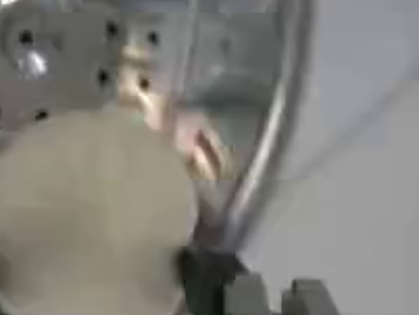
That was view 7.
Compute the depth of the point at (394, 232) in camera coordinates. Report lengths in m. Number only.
0.539
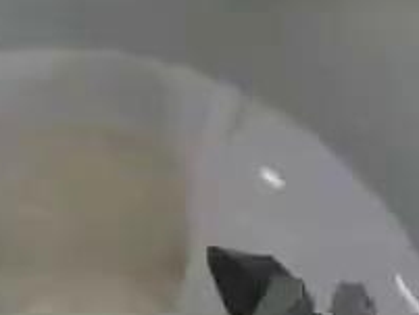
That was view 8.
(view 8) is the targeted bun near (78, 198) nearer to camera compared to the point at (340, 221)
Yep
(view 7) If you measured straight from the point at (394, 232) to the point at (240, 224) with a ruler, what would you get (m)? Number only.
0.278
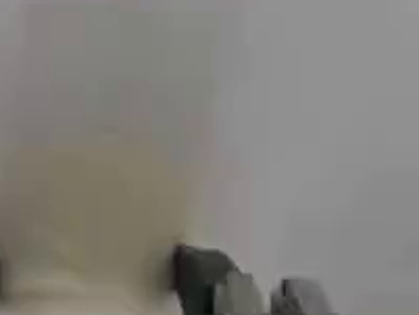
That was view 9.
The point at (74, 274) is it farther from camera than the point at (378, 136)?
Nope
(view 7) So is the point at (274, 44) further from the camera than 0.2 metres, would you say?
Yep
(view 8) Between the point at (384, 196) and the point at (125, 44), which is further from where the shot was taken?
point at (384, 196)
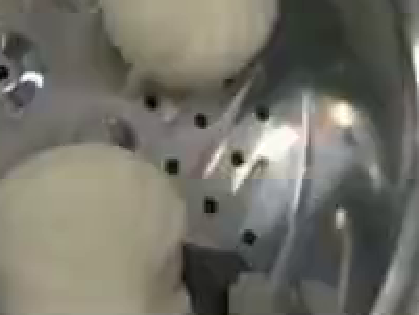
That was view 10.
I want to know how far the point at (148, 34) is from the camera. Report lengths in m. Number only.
0.254
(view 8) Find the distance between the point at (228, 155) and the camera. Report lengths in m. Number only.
0.249
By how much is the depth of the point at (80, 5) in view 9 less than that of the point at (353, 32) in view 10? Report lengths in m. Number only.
0.047
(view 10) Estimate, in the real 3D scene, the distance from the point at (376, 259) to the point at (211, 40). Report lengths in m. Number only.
0.094
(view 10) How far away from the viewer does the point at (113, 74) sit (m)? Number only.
0.271
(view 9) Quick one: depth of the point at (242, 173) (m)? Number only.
0.267
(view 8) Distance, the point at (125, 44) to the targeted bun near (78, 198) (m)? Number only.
0.063
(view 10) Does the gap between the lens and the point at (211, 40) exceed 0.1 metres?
Yep
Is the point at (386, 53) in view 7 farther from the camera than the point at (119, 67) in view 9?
Yep
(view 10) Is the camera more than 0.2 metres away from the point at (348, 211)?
Yep
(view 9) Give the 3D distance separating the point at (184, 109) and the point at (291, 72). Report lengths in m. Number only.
0.045
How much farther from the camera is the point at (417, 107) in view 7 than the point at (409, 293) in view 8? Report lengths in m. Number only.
0.390
